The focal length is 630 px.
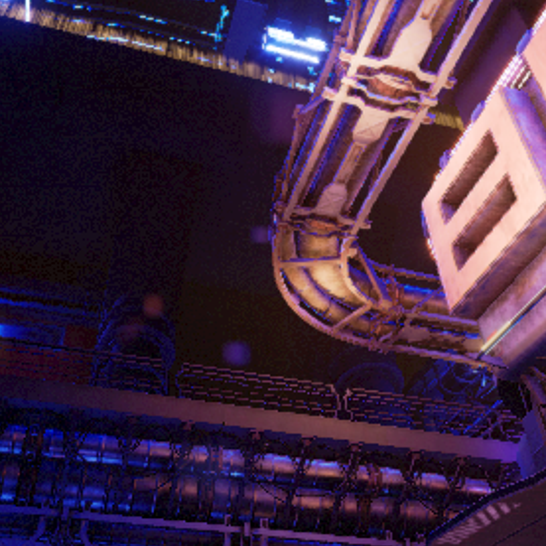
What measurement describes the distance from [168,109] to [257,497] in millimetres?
58293

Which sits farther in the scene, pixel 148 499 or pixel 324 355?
pixel 324 355

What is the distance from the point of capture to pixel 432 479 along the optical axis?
19.7 m

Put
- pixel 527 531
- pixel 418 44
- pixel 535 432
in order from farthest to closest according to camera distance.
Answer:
1. pixel 418 44
2. pixel 535 432
3. pixel 527 531

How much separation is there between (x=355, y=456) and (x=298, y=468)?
5.73 ft

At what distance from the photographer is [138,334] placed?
196ft

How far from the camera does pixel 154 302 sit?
64.6 m

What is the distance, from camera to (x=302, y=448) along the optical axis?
62.1ft

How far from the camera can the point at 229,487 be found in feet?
61.0

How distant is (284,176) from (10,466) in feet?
36.8

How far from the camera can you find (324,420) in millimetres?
18640

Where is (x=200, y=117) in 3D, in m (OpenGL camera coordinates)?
(-8.32, 17.50, -71.05)

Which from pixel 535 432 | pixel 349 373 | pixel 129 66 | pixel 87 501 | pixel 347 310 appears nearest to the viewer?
pixel 535 432

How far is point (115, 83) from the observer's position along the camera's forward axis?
69394 mm

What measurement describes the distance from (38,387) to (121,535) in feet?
15.3

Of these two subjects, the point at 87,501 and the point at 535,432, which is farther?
the point at 87,501

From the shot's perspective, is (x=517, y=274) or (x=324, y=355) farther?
(x=324, y=355)

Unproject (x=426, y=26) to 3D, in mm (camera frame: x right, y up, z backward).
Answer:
(3447, 5565, -14514)

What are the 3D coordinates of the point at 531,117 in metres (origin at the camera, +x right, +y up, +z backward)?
(4.96, 3.00, -12.45)

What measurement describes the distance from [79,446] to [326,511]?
304 inches

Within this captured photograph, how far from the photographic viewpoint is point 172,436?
18168mm

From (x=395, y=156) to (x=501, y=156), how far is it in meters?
4.97

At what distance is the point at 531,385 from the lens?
12191mm
